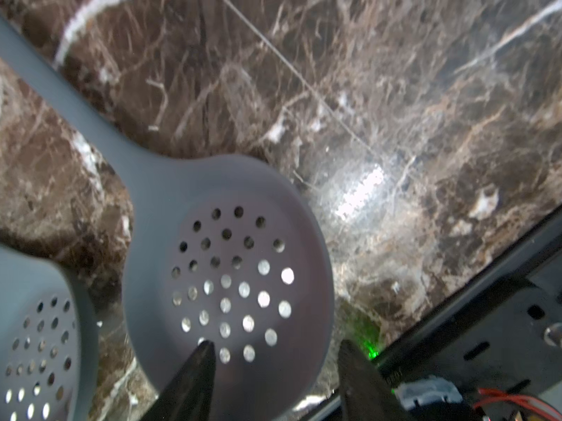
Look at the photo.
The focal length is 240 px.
Input: For this image, determine the depth of point (x=47, y=53).
Output: Roughly 104 millimetres from the viewpoint.
Input: For this image, determine the depth of point (x=244, y=279).
Output: Roughly 106 millimetres from the viewpoint.
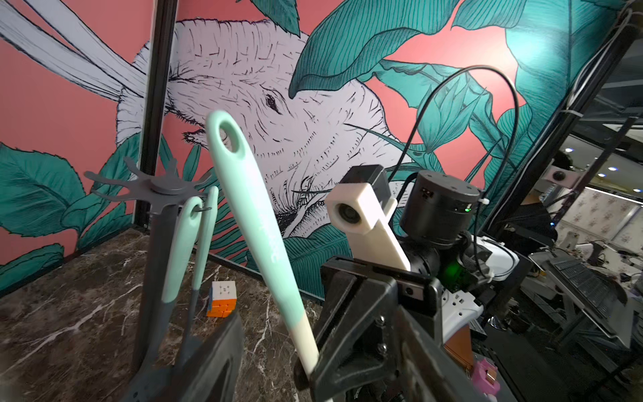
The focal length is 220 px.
Input: For this image, determine the depth of point (x=425, y=144).
Output: Roughly 615 millimetres from the viewpoint.
Input: For this image, determine the depth of point (x=522, y=142).
Output: Roughly 594 millimetres from the viewpoint.
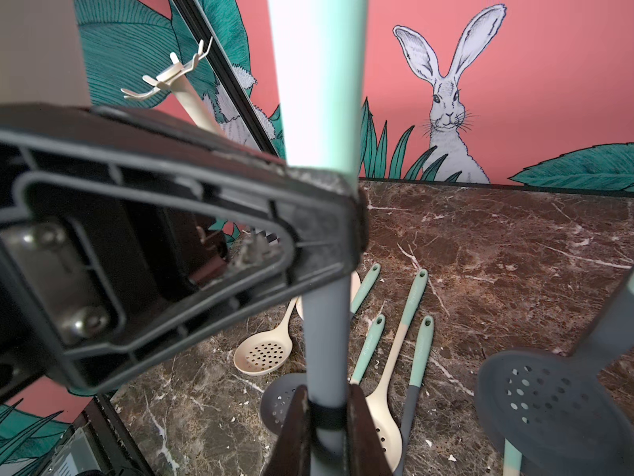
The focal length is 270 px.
Input: For this image, determine the depth of point (x=108, y=34).
Output: Roughly 535 millimetres from the viewpoint.
Input: For this image, determine the depth of point (x=477, y=29).
Output: Roughly 412 millimetres from the viewpoint.
